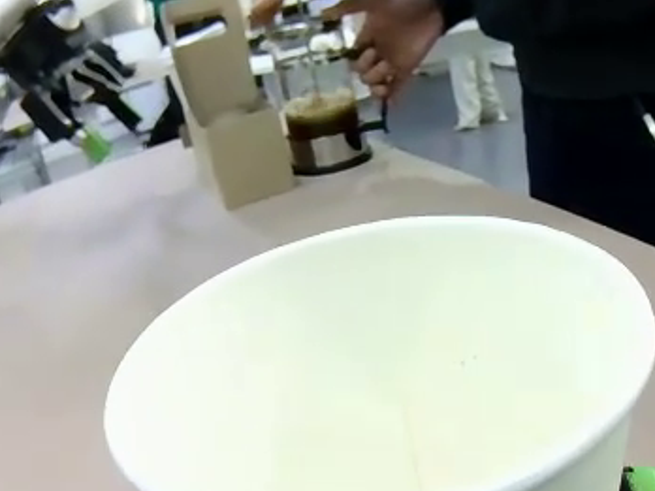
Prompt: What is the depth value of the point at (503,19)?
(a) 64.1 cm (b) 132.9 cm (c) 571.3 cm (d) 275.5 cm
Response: a

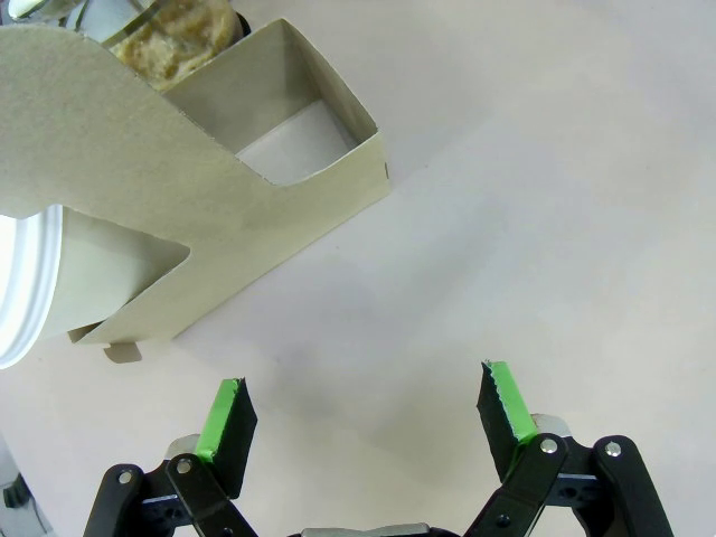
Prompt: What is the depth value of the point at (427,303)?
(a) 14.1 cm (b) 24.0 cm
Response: b

